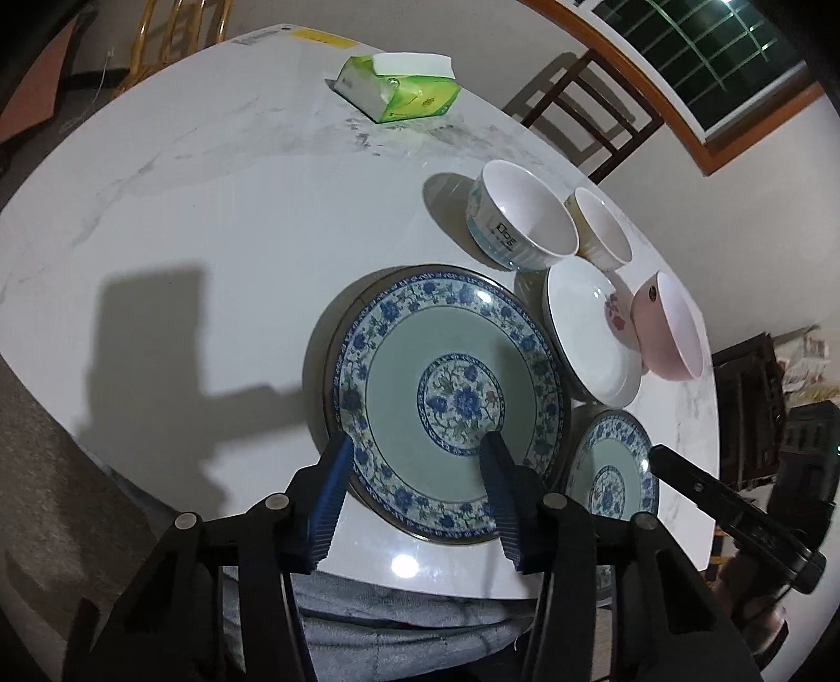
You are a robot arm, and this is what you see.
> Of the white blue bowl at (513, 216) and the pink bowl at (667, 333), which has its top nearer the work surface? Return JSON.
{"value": "white blue bowl"}
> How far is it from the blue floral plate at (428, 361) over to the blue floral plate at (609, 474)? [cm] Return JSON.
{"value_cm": 22.7}
